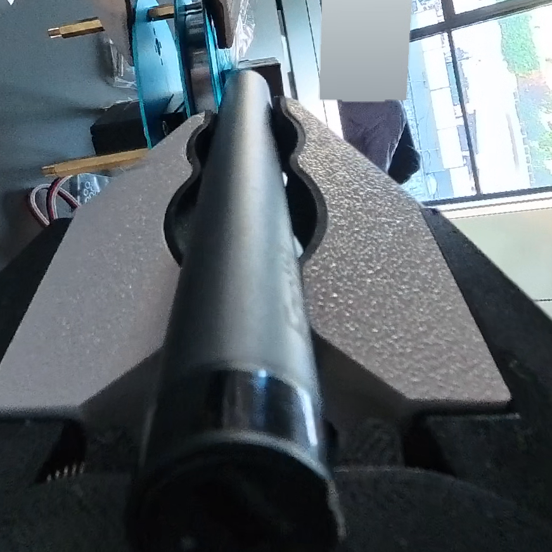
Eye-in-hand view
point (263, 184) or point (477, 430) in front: point (477, 430)
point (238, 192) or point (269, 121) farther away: point (269, 121)
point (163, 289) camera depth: 8.1 centimeters
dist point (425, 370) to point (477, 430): 0.9 centimeters
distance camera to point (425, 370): 7.3 centimeters
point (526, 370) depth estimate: 7.4 centimeters
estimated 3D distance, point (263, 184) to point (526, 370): 4.7 centimeters
